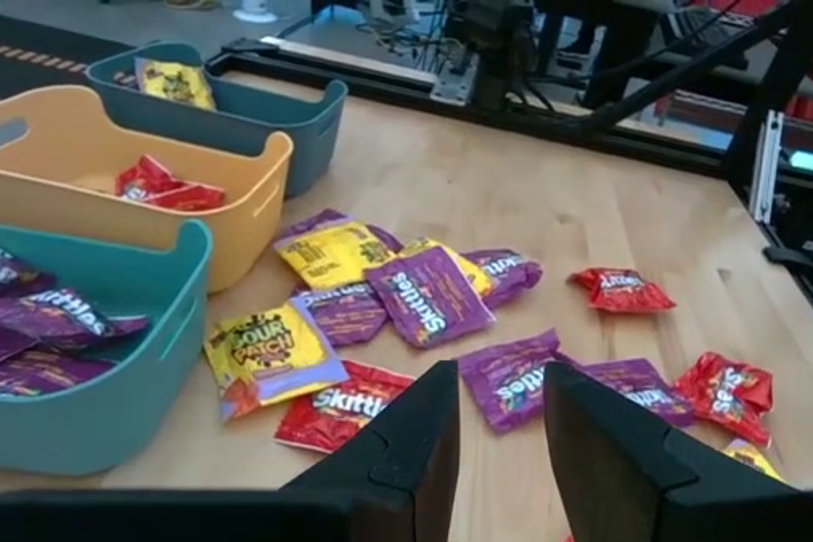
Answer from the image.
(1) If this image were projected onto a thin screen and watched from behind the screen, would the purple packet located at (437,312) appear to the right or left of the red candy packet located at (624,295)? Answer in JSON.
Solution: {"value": "right"}
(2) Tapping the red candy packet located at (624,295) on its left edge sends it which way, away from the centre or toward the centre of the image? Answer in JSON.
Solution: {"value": "away from the centre"}
